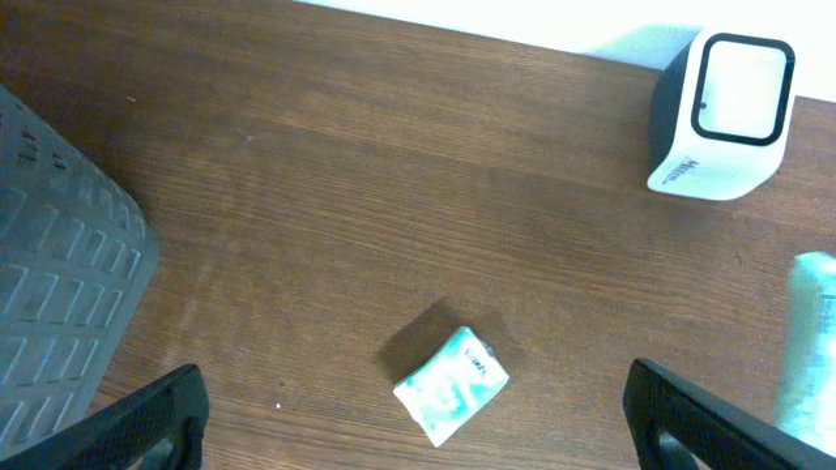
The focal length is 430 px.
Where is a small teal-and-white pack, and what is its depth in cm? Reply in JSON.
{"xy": [457, 383], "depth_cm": 31.8}
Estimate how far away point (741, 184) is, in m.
0.369
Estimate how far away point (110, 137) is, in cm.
39.8
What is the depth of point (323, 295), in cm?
36.3
